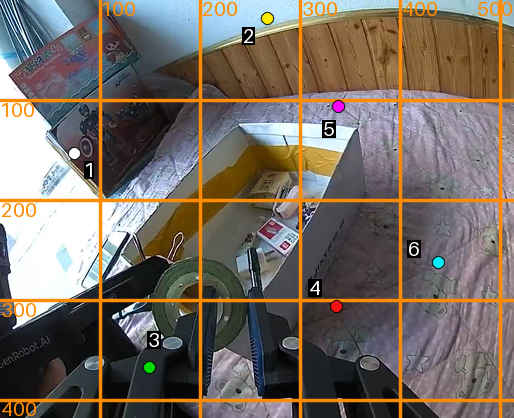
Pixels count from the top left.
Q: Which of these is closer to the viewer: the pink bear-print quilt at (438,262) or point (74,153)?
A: The pink bear-print quilt at (438,262).
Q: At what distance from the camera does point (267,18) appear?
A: Approx. 57.2 cm.
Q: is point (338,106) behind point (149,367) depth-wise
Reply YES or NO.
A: YES.
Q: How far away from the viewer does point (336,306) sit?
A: Approx. 29.1 cm.
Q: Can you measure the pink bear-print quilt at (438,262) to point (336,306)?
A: Approx. 15.2 cm.
